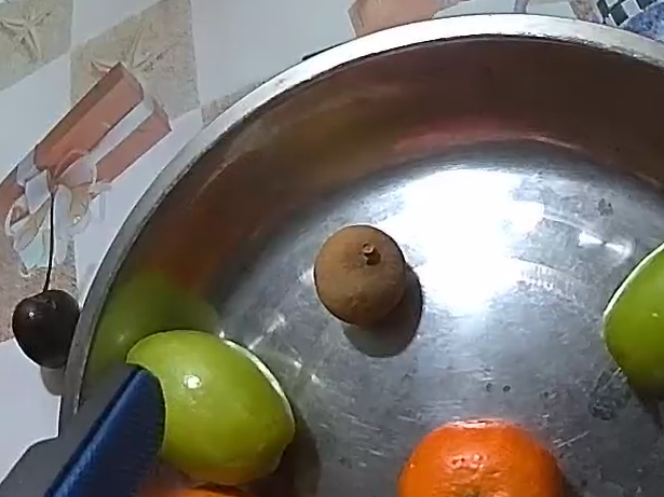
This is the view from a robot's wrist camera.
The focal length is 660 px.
In top-left-origin pixel coordinates, is the y of the tangerine at (482, 488) minus the y of the brown kiwi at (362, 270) negative or positive?
Positive.

If image x increased to the left instead, would the x of the brown kiwi minus the x of the tangerine at (482, 488) be negative or positive?
Positive.

With only leftward moves allowed in the camera's view, which of the tangerine at (482, 488) or the brown kiwi should be moved to close the gap between them?
The tangerine.

